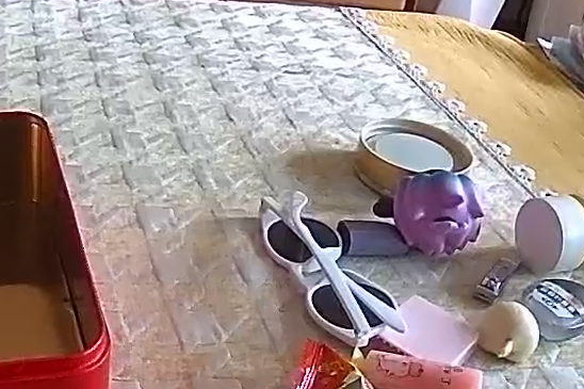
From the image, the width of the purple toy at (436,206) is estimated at 4.9 cm.
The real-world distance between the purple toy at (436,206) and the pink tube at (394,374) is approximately 11.7 cm.
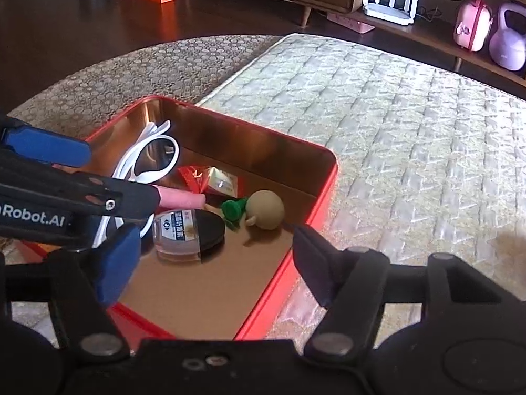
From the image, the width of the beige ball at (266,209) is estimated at 2.9 cm.
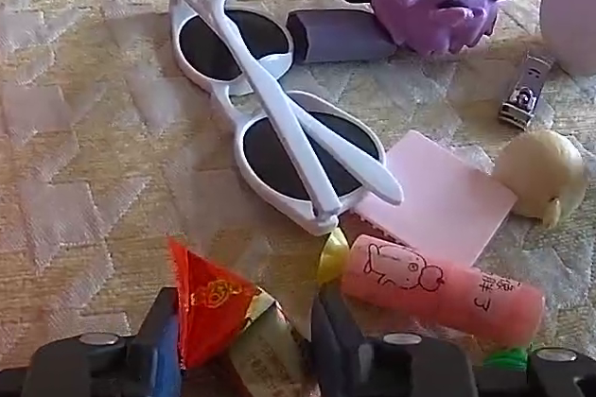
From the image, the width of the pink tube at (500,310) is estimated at 1.5 cm.
